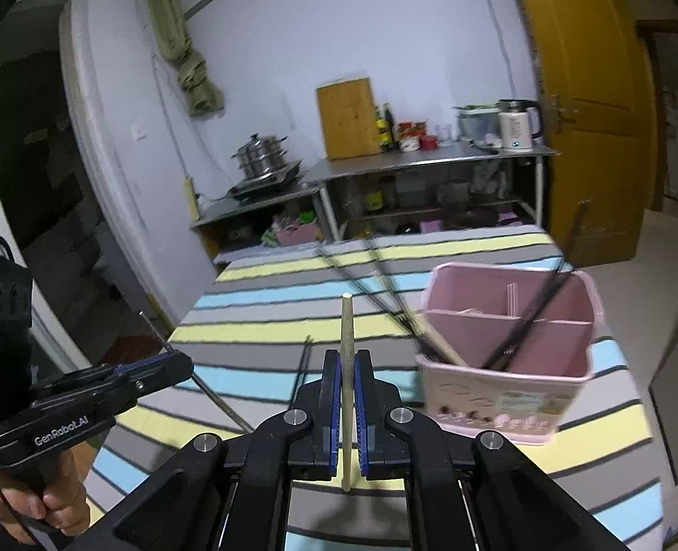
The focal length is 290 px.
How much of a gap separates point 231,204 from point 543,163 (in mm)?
1631

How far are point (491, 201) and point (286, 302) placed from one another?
1.322 meters

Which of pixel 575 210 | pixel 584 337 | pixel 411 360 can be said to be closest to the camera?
pixel 584 337

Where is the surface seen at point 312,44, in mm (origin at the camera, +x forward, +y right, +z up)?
(1225, -151, 1281)

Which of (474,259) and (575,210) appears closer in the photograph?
(474,259)

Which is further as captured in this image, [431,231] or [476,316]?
[431,231]

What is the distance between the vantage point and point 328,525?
7.62 inches

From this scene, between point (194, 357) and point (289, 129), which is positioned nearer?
point (194, 357)

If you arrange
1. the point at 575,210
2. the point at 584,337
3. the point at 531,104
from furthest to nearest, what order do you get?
1. the point at 575,210
2. the point at 531,104
3. the point at 584,337

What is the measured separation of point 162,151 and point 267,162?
57.3 cm

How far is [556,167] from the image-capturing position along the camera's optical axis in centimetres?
103.1

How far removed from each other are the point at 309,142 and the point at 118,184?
1.063 metres

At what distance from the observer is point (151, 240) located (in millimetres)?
1175

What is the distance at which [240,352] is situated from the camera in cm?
43.6

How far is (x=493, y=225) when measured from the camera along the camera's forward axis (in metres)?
1.207

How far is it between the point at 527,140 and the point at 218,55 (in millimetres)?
1744

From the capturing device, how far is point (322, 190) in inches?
49.28

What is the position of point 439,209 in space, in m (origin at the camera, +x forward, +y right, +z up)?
(1.447, 0.529, 0.352)

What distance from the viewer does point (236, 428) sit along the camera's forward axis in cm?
31.4

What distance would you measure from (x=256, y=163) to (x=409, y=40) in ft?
3.494

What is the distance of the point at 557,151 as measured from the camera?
3.028ft

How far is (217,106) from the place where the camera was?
1441 mm

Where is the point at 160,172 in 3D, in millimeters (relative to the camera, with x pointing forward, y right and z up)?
(1187, -892, 520)
